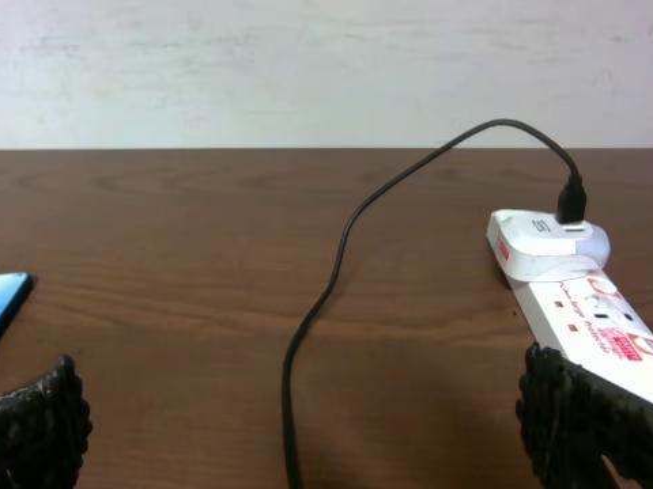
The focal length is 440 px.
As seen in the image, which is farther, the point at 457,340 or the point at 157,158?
the point at 157,158

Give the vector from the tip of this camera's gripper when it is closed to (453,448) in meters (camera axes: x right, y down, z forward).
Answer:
(0.077, 0.079, 0.155)

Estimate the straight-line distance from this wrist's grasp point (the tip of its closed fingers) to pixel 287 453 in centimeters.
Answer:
17.3

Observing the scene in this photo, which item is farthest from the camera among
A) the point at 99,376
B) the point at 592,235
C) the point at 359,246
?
the point at 359,246

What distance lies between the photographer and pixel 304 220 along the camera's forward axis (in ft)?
1.48

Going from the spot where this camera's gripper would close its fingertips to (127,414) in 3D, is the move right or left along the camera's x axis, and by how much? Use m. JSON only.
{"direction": "left", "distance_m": 0.117}

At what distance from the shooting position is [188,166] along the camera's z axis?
569mm

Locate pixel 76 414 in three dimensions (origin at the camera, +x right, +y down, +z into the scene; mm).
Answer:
(-51, 35, 87)

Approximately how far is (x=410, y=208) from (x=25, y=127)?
0.56 metres

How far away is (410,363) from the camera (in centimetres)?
30.0

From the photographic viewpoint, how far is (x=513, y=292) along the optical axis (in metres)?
0.36

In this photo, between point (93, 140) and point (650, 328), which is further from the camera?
point (93, 140)

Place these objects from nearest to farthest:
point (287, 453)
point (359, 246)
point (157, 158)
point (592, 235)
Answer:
point (287, 453) → point (592, 235) → point (359, 246) → point (157, 158)

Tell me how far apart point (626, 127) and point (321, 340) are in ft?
1.65

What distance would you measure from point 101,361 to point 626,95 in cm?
63.3

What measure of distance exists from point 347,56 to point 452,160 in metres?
0.18

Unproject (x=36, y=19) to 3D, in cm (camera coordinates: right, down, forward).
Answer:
(-36.7, -28.5, 52.7)

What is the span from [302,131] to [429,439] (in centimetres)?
43.9

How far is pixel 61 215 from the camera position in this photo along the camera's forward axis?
469 millimetres

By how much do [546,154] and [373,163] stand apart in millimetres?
219

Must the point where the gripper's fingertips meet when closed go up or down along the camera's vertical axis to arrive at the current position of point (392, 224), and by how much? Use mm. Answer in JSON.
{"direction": "up", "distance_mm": 54}

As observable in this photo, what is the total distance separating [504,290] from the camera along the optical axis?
36.0cm

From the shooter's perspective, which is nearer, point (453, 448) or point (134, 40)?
point (453, 448)

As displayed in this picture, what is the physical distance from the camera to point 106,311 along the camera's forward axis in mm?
342

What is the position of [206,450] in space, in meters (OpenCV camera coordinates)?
(-0.069, 0.118, 0.247)

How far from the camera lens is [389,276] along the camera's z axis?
376 mm

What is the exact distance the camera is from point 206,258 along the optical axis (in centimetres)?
39.9
